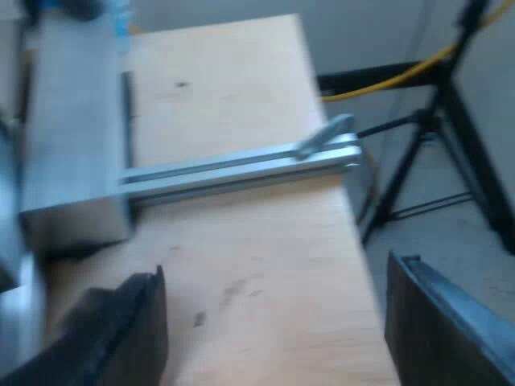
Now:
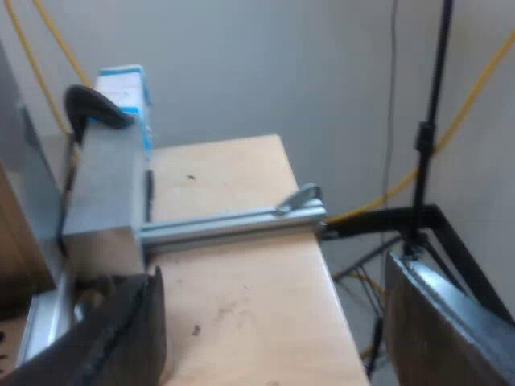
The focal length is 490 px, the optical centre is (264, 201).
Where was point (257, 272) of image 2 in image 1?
[271, 236]
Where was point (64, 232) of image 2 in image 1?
[24, 207]
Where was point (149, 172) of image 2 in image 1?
[125, 76]
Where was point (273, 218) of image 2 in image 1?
[292, 162]
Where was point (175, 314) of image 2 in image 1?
[173, 296]
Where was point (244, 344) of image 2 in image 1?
[258, 341]
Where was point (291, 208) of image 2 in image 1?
[315, 149]
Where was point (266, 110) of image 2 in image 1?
out of view
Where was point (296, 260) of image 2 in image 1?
[317, 221]
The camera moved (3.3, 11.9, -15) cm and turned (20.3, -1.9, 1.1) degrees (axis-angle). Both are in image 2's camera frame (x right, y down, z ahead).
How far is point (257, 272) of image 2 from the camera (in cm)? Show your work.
Same point in image 1: (271, 236)
Lens distortion: small
Corrected for the turn = (271, 236) rotated by (-20.3, 1.9, -1.1) degrees = (291, 423)
Disparity in y = 423 - 272 = 151 px
Pixels from centre = 423 - 201 = 222 px
Depth = (focal length × move down - pixels from centre × move ahead) / disparity = (490 × 11.9 - 222 × (-15)) / 151 = (5831 - (-3330)) / 151 = 9161 / 151 = 60.7 cm
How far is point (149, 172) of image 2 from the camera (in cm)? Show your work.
Same point in image 1: (125, 76)
Lens distortion: small
Corrected for the turn = (125, 76) rotated by (-20.3, 1.9, -1.1) degrees = (145, 255)
Disparity in y = 255 - 172 = 83 px
Pixels from centre = 255 - 201 = 54 px
Depth = (focal length × move down - pixels from centre × move ahead) / disparity = (490 × 11.9 - 54 × (-15)) / 83 = (5831 - (-810)) / 83 = 6641 / 83 = 80.0 cm
